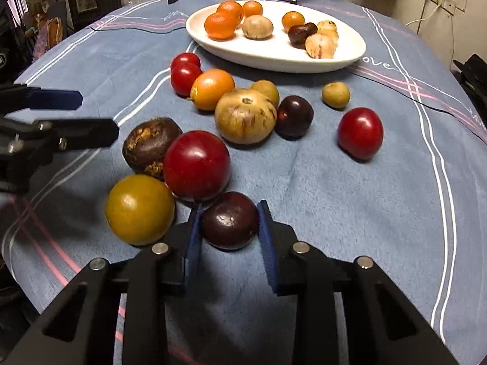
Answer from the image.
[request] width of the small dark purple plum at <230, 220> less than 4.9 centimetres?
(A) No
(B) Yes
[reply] B
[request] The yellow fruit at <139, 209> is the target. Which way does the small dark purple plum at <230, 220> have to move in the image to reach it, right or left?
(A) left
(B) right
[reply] A
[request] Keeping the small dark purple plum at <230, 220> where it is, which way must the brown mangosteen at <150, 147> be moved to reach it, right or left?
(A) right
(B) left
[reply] A
